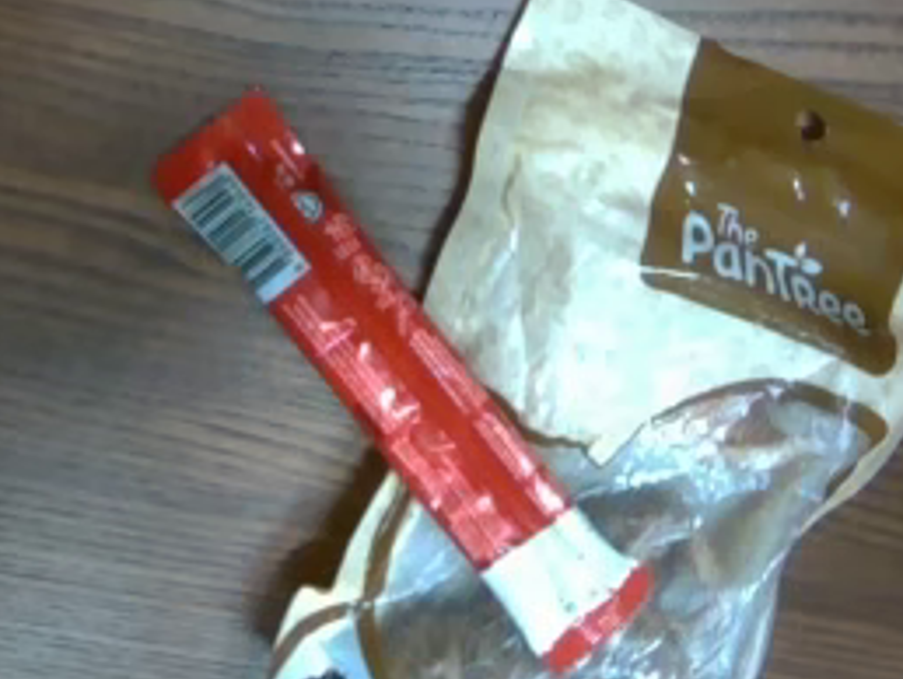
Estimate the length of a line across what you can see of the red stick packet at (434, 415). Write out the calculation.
Real size: about 15.9 cm
Endpoints: (201, 131), (612, 631)
Size in the image = sqrt((612 - 201)^2 + (631 - 131)^2) = 647 px
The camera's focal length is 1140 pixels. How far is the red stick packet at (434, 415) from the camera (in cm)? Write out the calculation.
Depth = focal length * real size / size in the image = 1140 * 15.9 / 647 = 28.0 cm
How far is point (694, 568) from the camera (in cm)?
28.8
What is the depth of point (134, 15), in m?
0.264
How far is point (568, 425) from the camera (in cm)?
27.9
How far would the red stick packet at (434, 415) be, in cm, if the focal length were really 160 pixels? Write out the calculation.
Depth = focal length * real size / size in the image = 160 * 15.9 / 647 = 3.9 cm
